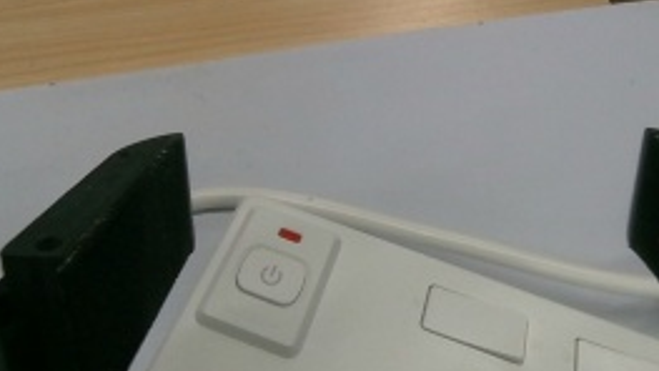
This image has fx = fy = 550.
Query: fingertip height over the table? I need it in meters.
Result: about 0.08 m
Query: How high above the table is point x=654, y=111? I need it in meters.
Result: about 0.00 m
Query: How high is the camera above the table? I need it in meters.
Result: about 0.17 m
